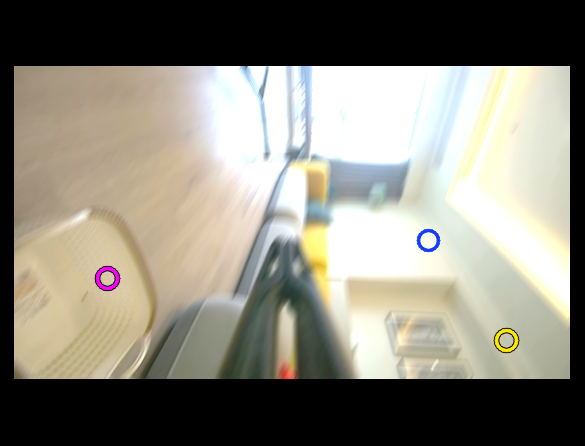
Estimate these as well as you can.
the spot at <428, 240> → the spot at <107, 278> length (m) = 3.43
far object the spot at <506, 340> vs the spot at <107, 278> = spot at <506, 340>
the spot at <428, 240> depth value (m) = 3.05
